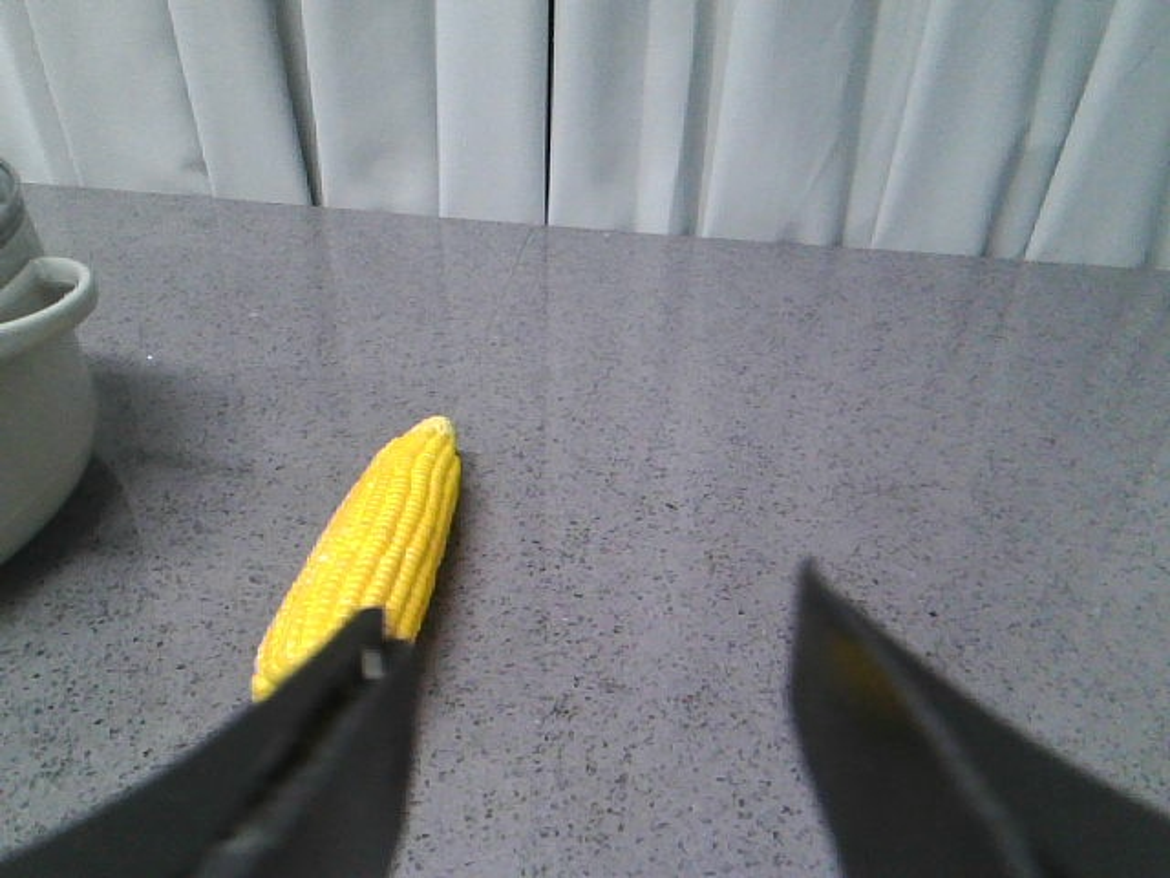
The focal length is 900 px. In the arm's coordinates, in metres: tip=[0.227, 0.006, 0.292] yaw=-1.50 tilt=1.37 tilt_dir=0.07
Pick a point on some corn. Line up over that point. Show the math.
Corn: pixel (375, 556)
Spot straight below the gripper: below the image
Gap right in the image ≈ -0.081 m
Gap up in the image ≈ 0.178 m
Image right, in the arm's axes = (cos(yaw), sin(yaw)) = (cos(-1.50), sin(-1.50)) = (0.071, -0.997)
Image up, in the arm's axes = (-sin(yaw), cos(yaw)) = (0.997, 0.071)
Move = gap right · image right + gap up · image up = -0.081 · (0.071, -0.997) + 0.178 · (0.997, 0.071) = (0.172, 0.093) m
Target = tip + move = (0.227, 0.006) + (0.172, 0.093) = (0.399, 0.099) m
Distance to move = √(0.172² + 0.093²) = 0.196 m
Lined up before moving (within 0.02 m)? 0.196 ≥ 0.02, so no
